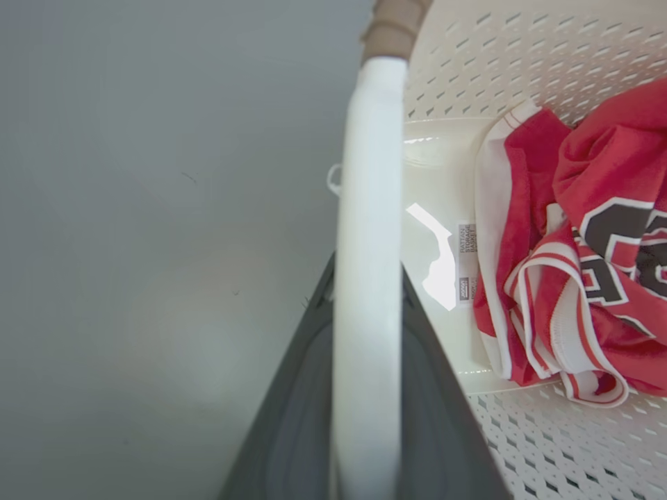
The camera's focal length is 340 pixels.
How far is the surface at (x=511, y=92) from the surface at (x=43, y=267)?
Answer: Around 31.6cm
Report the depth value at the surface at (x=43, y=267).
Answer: Around 23.5cm
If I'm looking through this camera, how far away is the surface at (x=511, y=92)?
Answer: Around 17.9cm
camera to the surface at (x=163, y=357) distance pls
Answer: Around 24.4cm
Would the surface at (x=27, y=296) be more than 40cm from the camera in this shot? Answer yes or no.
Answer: No
